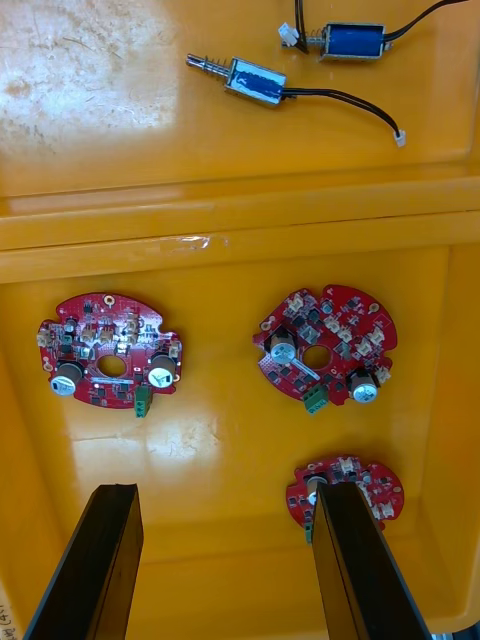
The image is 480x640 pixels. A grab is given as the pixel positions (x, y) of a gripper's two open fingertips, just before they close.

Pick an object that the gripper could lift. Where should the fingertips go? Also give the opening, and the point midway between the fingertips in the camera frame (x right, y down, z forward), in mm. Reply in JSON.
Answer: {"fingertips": [[264, 125], [300, 63]], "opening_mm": 36, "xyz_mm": [28, -118, 214]}

